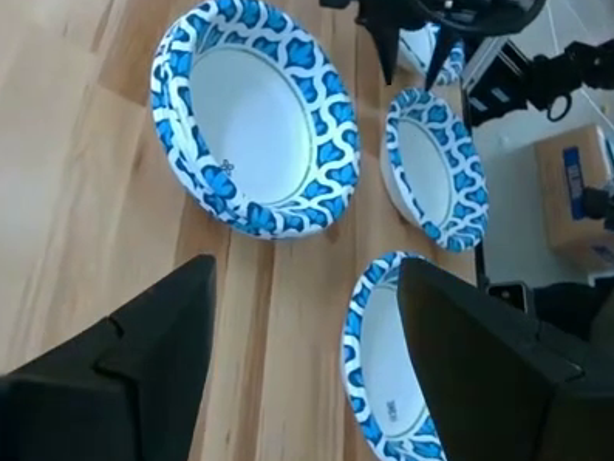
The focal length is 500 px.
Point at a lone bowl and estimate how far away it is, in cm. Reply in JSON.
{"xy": [254, 121], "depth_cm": 42.0}
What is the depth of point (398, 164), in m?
0.487
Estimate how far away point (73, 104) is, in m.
0.324
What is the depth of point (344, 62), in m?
0.551
